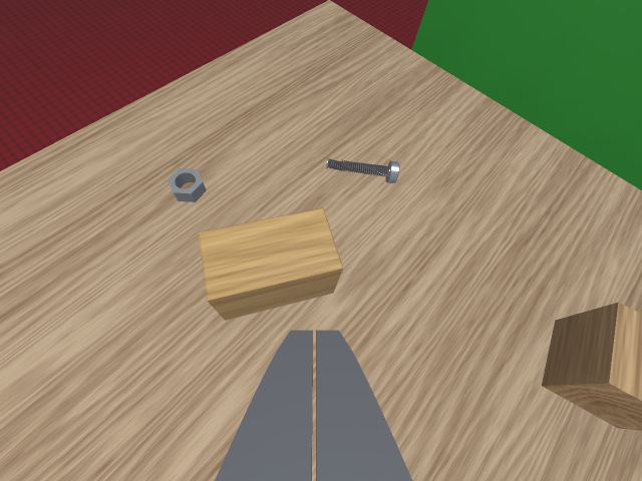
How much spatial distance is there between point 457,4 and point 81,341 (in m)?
0.617

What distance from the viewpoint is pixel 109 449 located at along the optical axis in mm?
146

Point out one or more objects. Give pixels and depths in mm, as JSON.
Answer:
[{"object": "nut", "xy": [185, 178], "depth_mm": 210}, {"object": "block", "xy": [269, 263], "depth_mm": 148}, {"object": "cube", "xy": [599, 364], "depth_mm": 147}, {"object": "bolt", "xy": [368, 169], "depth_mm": 219}]

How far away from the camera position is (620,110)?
1.405 feet

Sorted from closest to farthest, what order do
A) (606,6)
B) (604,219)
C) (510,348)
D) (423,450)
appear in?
1. (423,450)
2. (510,348)
3. (604,219)
4. (606,6)

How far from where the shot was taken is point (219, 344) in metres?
0.170

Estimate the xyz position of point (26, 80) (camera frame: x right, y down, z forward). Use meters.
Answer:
(-1.249, -0.679, 1.339)

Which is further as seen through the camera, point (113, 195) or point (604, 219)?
point (604, 219)

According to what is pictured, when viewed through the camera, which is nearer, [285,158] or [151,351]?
[151,351]

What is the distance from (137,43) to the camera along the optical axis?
1499mm

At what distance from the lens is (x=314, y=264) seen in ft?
0.491

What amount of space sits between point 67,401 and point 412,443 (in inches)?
6.72

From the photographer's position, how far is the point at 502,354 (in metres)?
0.180

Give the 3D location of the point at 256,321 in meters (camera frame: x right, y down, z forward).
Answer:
(-0.036, 0.045, 0.177)

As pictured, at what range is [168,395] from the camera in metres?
0.158

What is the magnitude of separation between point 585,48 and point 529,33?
7.3 centimetres

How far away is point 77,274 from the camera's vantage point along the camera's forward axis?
0.181 m

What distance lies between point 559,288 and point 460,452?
0.120 metres
